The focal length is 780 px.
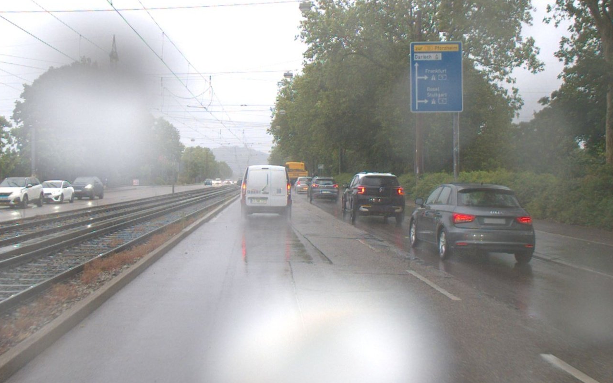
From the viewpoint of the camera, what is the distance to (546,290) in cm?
1367

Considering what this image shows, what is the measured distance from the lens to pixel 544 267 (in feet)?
45.8

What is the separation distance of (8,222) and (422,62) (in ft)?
72.6

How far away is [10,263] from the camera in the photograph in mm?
13655

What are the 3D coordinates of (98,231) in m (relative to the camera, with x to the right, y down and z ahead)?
(-6.27, 1.14, 23.12)

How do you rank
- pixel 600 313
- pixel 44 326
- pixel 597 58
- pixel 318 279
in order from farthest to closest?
pixel 597 58, pixel 318 279, pixel 600 313, pixel 44 326

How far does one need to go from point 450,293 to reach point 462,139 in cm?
4706

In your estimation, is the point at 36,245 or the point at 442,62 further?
the point at 442,62

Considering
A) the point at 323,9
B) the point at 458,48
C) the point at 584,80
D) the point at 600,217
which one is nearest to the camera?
the point at 600,217

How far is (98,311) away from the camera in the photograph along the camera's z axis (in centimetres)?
847

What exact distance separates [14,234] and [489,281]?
46.4 ft

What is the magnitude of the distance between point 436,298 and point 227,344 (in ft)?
12.3

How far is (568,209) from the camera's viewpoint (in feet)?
81.7

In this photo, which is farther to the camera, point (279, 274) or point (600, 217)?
point (279, 274)

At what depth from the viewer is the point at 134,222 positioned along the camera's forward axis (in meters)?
25.8

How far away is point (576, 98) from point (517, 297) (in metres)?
15.2

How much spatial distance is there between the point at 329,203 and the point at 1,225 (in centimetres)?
2248

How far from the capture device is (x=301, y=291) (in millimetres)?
10181

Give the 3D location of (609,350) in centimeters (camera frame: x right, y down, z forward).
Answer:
(275, 138, 722)

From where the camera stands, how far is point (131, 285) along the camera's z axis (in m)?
10.5

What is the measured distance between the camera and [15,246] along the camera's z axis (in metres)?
18.5

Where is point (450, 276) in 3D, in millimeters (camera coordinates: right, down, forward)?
(2260, 1261, 12297)

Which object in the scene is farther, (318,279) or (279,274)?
(279,274)
